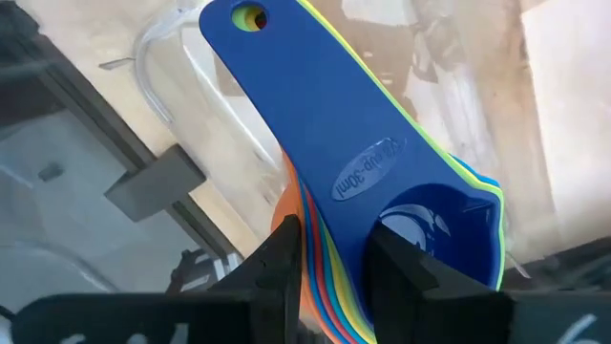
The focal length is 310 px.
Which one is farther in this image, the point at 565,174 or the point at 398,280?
the point at 565,174

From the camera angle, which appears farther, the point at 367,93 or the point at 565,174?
the point at 565,174

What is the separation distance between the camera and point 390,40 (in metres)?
0.138

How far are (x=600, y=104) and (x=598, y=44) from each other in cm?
3.2

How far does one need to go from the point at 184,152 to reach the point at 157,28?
0.061 m

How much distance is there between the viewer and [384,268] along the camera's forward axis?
3.02 inches

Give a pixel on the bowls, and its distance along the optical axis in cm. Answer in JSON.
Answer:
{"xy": [328, 258], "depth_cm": 9.0}

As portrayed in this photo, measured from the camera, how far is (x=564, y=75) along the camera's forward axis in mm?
146

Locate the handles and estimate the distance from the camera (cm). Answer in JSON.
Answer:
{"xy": [277, 77], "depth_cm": 8.6}

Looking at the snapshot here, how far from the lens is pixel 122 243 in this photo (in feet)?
0.647

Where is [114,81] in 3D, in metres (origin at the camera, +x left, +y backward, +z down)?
(0.090, -0.146, -0.044)

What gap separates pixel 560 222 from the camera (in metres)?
0.191

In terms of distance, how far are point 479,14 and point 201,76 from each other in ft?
0.417

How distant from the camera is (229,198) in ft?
0.593

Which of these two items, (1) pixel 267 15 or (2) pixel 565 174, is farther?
(2) pixel 565 174

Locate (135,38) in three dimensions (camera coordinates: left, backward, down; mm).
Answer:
(75, -137, -61)

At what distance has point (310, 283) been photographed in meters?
0.096

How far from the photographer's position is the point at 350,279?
3.43 inches

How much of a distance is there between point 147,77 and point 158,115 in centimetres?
1.8

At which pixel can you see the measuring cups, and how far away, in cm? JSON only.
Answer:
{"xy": [383, 163], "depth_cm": 8.8}
